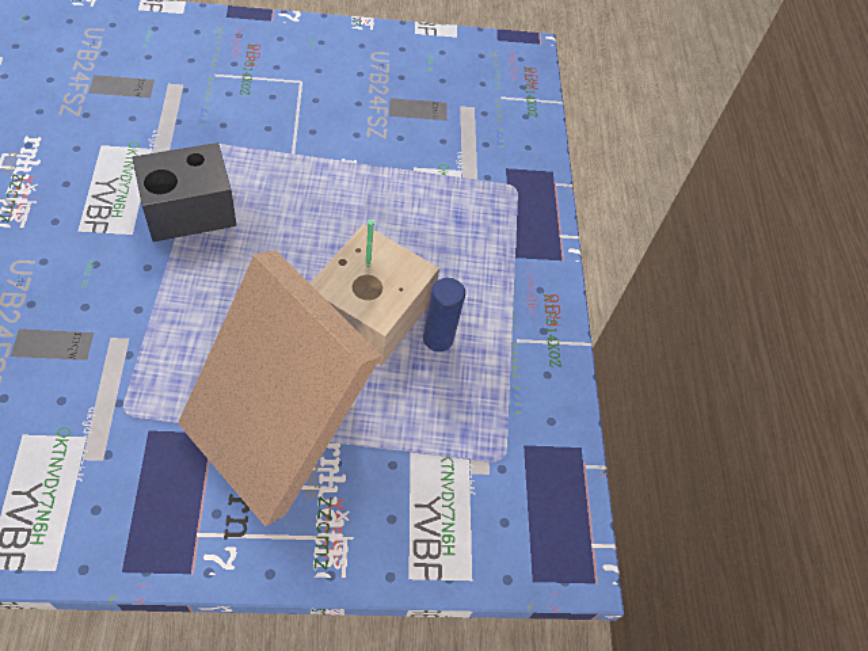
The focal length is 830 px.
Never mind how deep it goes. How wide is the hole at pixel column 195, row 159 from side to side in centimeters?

1.8

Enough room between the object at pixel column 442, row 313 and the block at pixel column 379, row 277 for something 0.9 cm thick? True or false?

true

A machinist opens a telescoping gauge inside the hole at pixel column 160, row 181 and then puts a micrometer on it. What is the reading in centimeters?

3.2

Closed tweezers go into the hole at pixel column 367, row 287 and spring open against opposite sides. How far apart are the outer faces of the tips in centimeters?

2.9

